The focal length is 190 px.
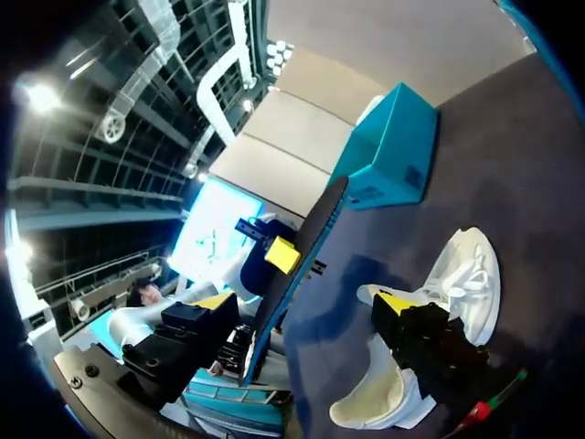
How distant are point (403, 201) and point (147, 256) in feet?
25.789

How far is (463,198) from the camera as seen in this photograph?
24.6 centimetres

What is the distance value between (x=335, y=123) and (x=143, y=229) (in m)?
6.283

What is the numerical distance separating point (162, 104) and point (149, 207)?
327.3cm

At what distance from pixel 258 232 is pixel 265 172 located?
6.031 ft

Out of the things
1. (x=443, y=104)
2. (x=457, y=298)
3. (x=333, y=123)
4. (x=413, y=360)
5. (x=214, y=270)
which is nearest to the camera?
(x=413, y=360)

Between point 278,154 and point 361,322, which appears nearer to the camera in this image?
point 361,322

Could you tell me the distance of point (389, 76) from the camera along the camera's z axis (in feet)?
3.753

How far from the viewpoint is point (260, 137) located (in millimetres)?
2055

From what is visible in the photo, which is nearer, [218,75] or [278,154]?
[278,154]

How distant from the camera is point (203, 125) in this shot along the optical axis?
5089mm

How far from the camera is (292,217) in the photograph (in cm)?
192.3

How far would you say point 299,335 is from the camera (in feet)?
2.109

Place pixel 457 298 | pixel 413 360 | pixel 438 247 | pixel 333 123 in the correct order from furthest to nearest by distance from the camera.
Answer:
pixel 333 123 → pixel 438 247 → pixel 457 298 → pixel 413 360

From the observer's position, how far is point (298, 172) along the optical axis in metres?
2.083

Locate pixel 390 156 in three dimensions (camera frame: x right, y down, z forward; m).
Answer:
(0.173, -0.137, 0.345)

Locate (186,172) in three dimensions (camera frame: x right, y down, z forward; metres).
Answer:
(-3.921, -1.724, 5.290)

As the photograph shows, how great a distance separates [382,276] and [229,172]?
6.023 ft

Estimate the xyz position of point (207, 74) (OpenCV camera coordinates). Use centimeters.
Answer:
(-234.0, -361.3, 312.0)

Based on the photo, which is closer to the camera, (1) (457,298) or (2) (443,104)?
(1) (457,298)

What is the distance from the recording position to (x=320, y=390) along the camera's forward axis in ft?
1.116

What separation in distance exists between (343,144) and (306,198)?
898mm

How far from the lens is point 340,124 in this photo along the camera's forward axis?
7.318 feet
